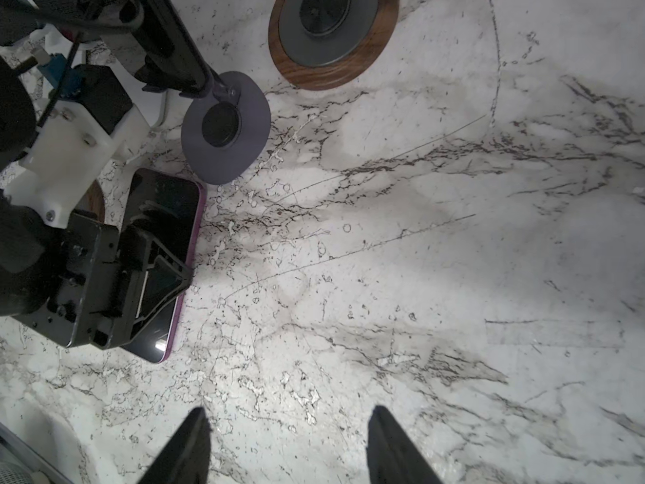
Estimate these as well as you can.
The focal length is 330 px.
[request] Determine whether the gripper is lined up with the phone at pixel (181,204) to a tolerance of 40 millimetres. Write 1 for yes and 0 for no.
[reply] 0
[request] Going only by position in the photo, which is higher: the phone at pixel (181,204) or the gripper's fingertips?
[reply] the phone at pixel (181,204)
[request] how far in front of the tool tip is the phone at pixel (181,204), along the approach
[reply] about 196 millimetres
